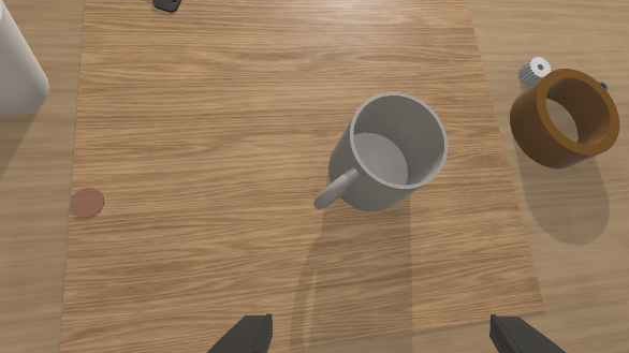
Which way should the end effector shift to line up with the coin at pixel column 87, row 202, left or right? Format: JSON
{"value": "left"}

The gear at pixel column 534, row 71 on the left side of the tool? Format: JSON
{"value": false}

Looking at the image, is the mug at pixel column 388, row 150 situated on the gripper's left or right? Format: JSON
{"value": "right"}

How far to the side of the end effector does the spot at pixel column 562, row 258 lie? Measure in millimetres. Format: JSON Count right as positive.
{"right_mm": 209}

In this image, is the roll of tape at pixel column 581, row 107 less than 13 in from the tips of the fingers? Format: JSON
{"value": false}

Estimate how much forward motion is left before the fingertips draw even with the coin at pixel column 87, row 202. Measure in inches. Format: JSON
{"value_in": 8.6}

